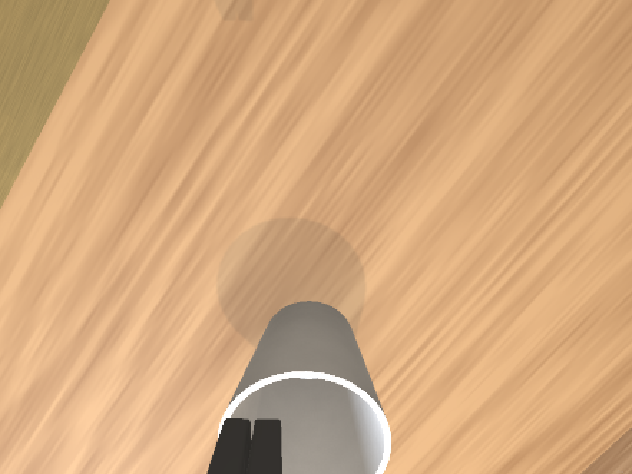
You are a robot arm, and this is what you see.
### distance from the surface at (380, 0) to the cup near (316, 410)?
~8.8 inches.

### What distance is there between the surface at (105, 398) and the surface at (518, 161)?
~11.5 inches.

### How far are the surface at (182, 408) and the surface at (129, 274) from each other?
~3.8 inches.

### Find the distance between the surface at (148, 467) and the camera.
~14.5 inches.

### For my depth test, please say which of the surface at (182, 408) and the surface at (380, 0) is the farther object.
The surface at (182, 408).

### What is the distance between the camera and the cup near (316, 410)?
~12.4 inches.

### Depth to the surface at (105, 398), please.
~13.8 inches.

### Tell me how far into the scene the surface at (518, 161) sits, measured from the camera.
~11.7 inches.

